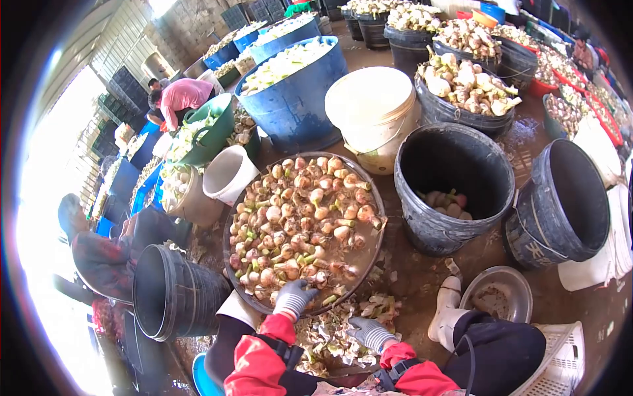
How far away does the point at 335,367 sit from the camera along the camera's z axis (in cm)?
56.9

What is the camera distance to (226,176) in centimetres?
79.1

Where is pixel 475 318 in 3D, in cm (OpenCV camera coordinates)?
(32.7, 26.7, 33.7)

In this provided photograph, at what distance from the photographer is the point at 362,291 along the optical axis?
69.0 centimetres

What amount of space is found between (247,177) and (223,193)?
0.416 ft

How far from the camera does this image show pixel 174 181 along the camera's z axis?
836mm

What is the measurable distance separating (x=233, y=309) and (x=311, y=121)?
0.806m

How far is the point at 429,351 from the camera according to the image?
0.516 m

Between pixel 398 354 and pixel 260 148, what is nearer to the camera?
pixel 398 354

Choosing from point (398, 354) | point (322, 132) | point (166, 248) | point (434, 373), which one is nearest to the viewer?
point (434, 373)

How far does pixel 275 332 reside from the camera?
343 mm

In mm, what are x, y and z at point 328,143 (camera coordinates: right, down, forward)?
(-32, -298, 983)

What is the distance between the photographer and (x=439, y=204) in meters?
0.681

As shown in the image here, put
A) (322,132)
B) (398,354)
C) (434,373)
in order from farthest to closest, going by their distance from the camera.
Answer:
1. (322,132)
2. (398,354)
3. (434,373)

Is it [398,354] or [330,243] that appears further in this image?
[330,243]

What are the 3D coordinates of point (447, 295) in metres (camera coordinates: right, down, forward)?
(0.381, 0.310, 0.571)

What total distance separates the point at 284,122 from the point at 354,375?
978 millimetres

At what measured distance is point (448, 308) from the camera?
50.2 centimetres

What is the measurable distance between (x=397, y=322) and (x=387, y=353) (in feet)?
1.038

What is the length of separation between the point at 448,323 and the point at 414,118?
67.3 centimetres

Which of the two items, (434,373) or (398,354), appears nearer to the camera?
(434,373)

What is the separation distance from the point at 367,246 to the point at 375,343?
0.284 m

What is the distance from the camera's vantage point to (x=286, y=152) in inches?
42.55
